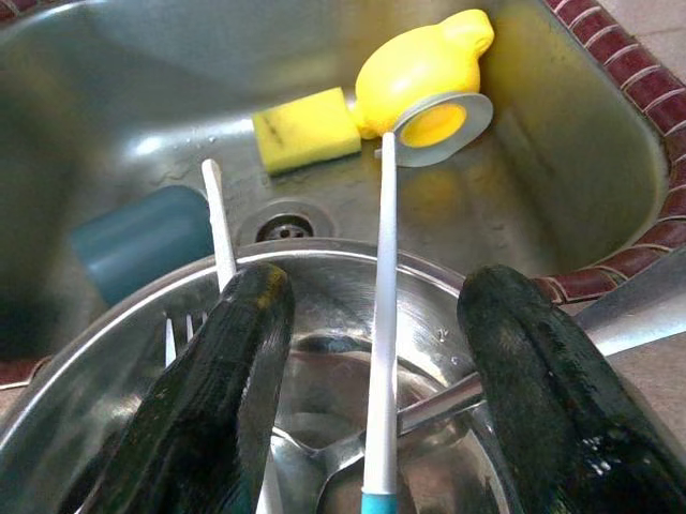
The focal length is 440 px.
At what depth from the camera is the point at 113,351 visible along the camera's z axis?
0.463 feet

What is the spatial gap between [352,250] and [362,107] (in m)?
0.27

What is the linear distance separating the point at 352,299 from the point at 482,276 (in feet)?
0.20

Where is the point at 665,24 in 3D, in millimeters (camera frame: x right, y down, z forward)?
(168, -120, 221)

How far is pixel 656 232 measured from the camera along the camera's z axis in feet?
0.52

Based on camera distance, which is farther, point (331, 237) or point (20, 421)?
point (331, 237)

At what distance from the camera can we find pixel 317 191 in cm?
39.8

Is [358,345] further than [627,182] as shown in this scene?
No

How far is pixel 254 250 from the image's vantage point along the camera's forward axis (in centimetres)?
14.2

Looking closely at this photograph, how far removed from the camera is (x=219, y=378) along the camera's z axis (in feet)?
0.21

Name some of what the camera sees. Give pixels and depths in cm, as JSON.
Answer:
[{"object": "dark blue cup", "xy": [143, 237], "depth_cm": 29.6}]

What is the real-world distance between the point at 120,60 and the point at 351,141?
0.21 metres

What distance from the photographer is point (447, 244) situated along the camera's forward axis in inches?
14.00

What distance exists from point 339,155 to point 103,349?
0.31 meters

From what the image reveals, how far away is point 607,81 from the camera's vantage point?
0.22 m

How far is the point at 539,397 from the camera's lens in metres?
0.07

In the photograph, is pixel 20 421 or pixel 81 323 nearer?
pixel 20 421

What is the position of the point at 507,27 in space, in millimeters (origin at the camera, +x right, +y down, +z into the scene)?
(121, -167, 311)
